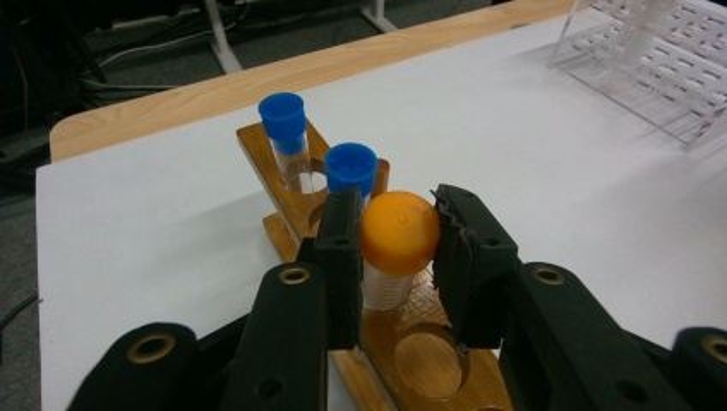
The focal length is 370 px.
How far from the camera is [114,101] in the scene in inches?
54.32

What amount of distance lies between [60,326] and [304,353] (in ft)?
0.737

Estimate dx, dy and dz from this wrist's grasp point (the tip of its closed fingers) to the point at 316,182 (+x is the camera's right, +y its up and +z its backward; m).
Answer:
(-0.030, 0.018, -0.047)

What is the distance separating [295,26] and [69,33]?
93.4cm

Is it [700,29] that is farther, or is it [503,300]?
[700,29]

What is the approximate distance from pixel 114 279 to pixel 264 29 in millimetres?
1812

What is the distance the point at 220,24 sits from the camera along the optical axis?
1.477 metres

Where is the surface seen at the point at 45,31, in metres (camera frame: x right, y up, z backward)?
(-1.004, 0.552, -1.169)

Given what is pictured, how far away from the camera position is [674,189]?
0.280 metres

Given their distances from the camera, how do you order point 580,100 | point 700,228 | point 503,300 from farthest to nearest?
1. point 580,100
2. point 700,228
3. point 503,300

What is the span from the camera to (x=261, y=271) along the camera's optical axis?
0.750ft

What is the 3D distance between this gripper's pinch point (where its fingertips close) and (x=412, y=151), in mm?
198

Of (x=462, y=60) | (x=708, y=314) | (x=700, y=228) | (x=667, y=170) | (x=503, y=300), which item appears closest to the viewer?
(x=503, y=300)

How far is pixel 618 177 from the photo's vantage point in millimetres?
287

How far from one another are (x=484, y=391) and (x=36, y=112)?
1539 mm

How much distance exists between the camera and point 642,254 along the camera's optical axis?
0.241 metres

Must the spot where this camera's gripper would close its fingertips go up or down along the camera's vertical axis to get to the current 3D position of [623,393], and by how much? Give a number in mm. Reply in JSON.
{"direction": "down", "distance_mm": 17}

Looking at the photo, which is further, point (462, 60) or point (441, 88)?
point (462, 60)

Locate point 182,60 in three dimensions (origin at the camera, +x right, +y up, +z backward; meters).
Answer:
(-0.777, 0.626, -1.589)

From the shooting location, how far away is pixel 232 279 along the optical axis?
0.225 meters

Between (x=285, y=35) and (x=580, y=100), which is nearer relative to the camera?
(x=580, y=100)

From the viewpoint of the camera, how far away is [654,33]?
0.990 ft

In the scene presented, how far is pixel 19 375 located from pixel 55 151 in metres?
0.762

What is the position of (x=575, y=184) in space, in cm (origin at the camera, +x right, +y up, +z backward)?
(16.1, 1.7, -28.2)

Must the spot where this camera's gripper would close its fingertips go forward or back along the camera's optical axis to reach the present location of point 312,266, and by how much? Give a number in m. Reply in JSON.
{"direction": "back", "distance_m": 0.041}

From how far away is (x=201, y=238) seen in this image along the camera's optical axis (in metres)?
0.244

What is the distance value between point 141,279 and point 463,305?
0.703 ft
